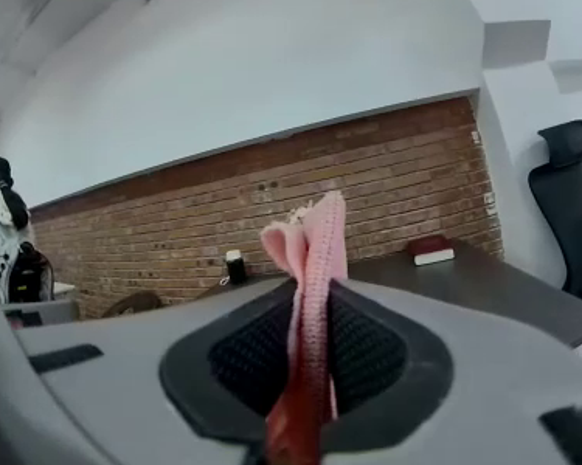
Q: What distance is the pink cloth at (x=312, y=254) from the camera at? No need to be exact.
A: 0.11 m.
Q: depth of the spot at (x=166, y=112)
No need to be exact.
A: 1.12 m.
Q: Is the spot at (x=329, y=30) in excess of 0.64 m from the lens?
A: Yes.
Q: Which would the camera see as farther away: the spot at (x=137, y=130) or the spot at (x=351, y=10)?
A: The spot at (x=137, y=130).
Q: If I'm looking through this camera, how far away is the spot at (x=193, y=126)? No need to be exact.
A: 1.09 m.
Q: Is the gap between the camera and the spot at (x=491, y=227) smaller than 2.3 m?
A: Yes.
